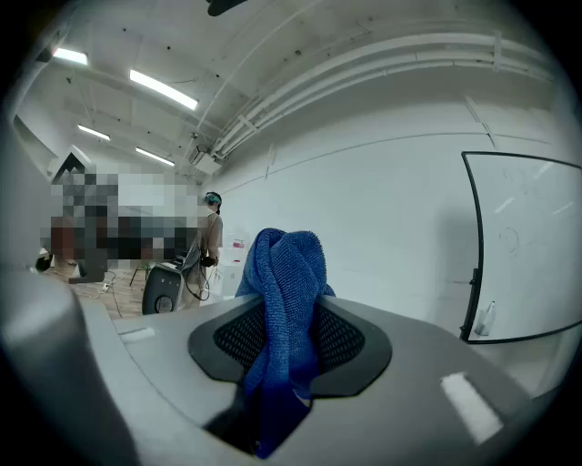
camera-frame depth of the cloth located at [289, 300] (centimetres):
8.6
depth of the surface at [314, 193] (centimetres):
126.7
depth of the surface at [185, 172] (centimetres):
417.9
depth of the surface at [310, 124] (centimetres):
154.9
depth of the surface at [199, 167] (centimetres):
329.9
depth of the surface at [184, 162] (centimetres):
349.8
